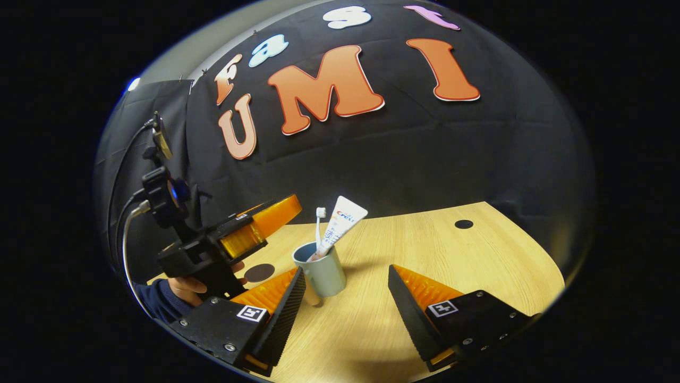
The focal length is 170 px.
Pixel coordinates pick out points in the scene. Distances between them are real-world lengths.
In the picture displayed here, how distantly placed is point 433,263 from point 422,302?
209 mm

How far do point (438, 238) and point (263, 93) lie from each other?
0.74 meters

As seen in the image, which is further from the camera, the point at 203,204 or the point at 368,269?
the point at 203,204

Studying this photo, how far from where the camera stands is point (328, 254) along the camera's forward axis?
240 millimetres

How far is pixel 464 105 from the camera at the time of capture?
31.4 cm

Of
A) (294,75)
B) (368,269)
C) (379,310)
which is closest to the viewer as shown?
(379,310)

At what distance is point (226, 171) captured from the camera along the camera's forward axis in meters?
0.69

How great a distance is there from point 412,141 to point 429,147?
52 millimetres

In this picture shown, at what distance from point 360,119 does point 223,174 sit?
695 mm

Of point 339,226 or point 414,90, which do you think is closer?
point 339,226

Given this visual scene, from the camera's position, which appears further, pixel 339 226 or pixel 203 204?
pixel 203 204

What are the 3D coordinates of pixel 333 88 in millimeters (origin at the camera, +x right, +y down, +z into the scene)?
(-23, -359, 407)

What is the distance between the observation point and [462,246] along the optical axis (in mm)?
255

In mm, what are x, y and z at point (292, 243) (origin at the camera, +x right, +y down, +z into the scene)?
(-144, 159, 476)

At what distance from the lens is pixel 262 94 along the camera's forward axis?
18.53 inches

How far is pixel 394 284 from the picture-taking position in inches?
4.71

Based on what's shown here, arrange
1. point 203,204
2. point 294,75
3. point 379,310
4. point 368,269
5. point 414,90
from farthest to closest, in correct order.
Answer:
point 203,204 > point 294,75 > point 414,90 > point 368,269 > point 379,310

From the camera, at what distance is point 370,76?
363 millimetres

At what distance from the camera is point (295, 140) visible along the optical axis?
1.702 ft

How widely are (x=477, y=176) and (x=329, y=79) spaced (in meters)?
0.56

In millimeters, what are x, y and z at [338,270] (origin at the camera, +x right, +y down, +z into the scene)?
(-5, 135, 249)

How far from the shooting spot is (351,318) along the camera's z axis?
17.8cm

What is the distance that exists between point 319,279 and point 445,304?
20.2cm
